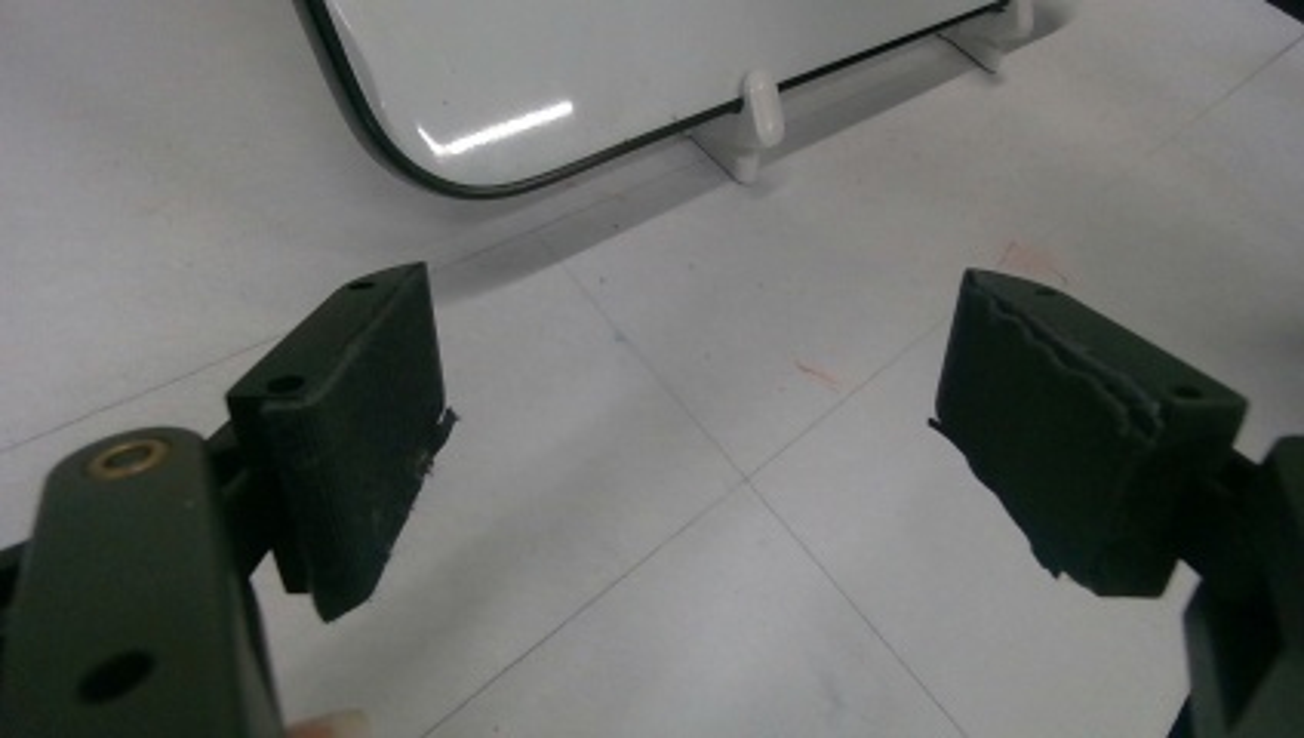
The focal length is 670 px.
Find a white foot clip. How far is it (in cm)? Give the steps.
Position in the image: (736, 136)
Opposite edges: (718, 160), (779, 99)
Span in pixels = sqrt((779 - 718)**2 + (160 - 99)**2) = 86 px
True span ~ 2.7 cm
Depth = focal length * true span / span in pixels = 670 * 2.7 / 86 = 21.0 cm
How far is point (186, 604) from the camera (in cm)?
5.1
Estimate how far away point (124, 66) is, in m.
0.19
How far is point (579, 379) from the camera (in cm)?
16.8
